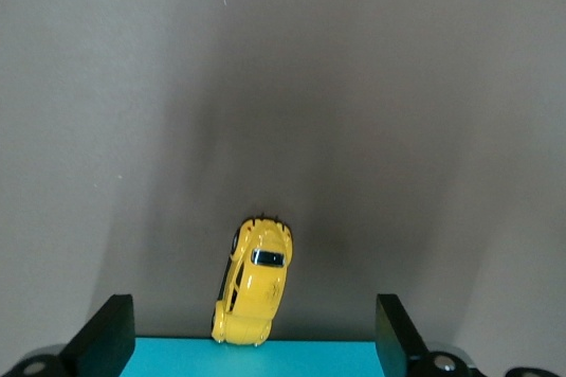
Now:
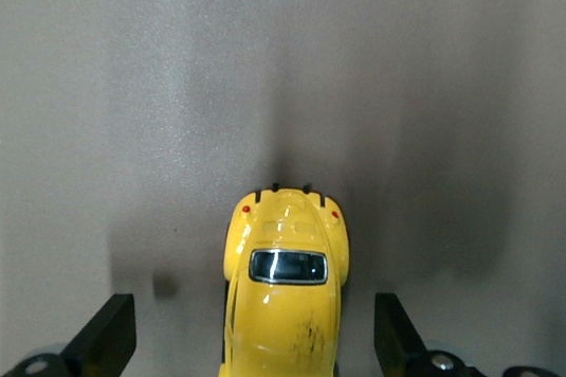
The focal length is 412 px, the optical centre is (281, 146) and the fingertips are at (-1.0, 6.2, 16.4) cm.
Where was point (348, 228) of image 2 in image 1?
[293, 241]
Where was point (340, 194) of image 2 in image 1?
[292, 224]
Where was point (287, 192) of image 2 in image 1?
[267, 221]
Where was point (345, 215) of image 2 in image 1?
[292, 235]
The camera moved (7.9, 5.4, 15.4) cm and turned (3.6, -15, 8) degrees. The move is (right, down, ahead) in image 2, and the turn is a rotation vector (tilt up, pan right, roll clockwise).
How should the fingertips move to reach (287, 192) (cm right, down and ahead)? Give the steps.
Match in image 1: (267, 221)
Lens distortion: small
With the camera's turn undone = (267, 221) rotated by (-3.6, 15, -8) degrees = (390, 244)
Disparity in x = 390 - 287 = 103 px
Pixels from centre = 390 - 281 = 109 px
Depth = (focal length × move right - pixels from centre × move ahead) / disparity = (412 × 7.9 - 109 × 15.4) / 103 = (3254.8 - 1678.6) / 103 = 1576.2 / 103 = 15.3 cm
Right of the camera = (x - centre x) × depth / focal length = (287 - 281) × 15.3 / 412 = 0.2 cm
Down from the camera = (y - centre y) × depth / focal length = (192 - 146) × 15.3 / 412 = 1.7 cm
From the fingertips = (right, down, depth) - fingertips = (0.2, 1.7, 15.3) - (-1.0, 6.2, 16.4) = (1.2, -4.5, -1.1) cm
Between the fingers? no
